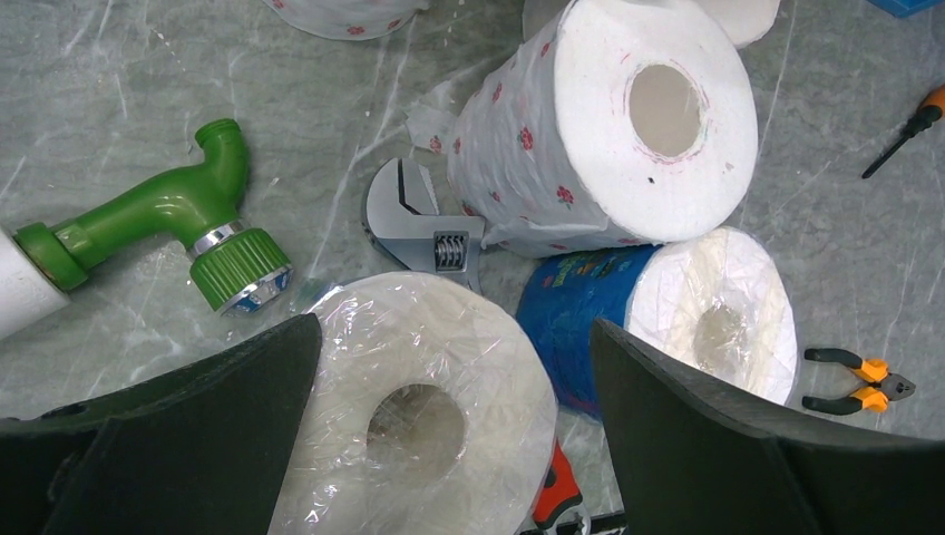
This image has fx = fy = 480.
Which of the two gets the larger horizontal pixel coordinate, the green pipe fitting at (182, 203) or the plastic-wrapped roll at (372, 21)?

the plastic-wrapped roll

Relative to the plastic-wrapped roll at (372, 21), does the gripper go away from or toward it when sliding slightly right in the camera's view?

away from

